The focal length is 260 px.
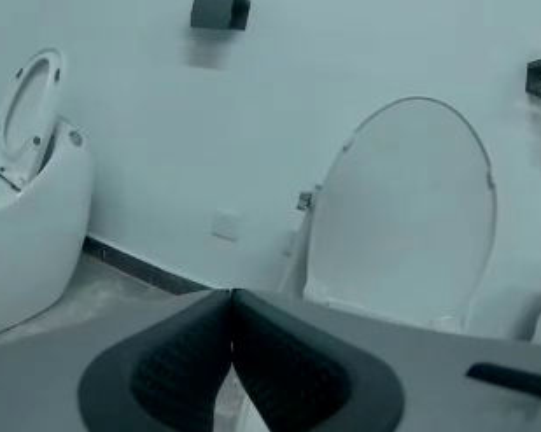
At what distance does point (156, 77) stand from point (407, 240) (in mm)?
982

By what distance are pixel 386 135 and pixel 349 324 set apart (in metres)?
0.529

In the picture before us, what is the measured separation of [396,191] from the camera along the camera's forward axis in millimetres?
532

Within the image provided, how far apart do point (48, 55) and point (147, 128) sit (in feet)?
1.493

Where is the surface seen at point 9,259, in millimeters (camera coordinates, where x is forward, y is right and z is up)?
(519, -689, -153)

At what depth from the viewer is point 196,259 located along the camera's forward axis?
1.039 meters

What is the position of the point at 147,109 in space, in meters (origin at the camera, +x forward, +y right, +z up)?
(0.900, -0.477, 0.412)

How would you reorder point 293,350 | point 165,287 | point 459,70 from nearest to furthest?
point 293,350, point 459,70, point 165,287

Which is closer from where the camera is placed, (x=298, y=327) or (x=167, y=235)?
(x=298, y=327)

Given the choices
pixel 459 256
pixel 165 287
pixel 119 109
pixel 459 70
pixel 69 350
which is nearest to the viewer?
pixel 69 350

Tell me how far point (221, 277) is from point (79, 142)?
0.716m

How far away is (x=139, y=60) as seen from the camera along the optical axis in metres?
0.848

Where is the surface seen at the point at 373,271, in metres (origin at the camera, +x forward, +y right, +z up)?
(0.554, 0.216, -0.120)

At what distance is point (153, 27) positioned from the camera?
80.3 centimetres

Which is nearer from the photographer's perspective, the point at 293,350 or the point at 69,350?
the point at 69,350

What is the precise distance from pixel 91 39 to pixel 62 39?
21.5 centimetres

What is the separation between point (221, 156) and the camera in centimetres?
91.5

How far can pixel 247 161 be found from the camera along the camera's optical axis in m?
0.907

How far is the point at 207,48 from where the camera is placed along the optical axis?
81.0 cm

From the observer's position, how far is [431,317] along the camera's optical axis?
54.3 cm

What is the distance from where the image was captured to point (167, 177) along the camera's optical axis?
965mm

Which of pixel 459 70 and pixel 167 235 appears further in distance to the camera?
pixel 167 235

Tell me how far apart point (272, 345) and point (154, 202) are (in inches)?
40.41
